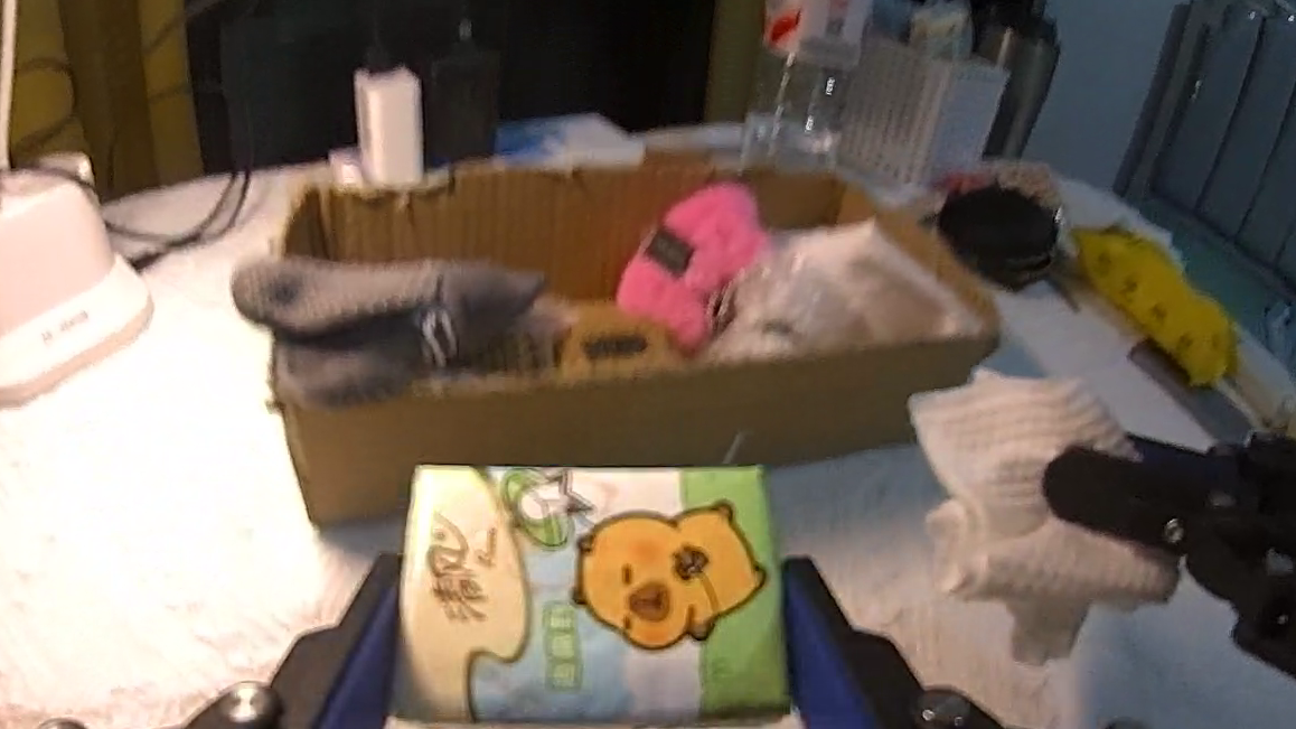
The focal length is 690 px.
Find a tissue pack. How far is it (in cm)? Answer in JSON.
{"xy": [553, 592], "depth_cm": 10.5}
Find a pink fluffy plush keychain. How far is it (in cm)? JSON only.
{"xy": [708, 233], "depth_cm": 27.3}
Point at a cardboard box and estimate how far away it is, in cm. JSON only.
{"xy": [572, 229], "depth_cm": 29.4}
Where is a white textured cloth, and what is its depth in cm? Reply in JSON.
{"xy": [988, 436], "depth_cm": 14.7}
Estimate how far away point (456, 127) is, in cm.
35.2
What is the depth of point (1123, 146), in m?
1.508
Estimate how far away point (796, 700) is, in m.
0.099
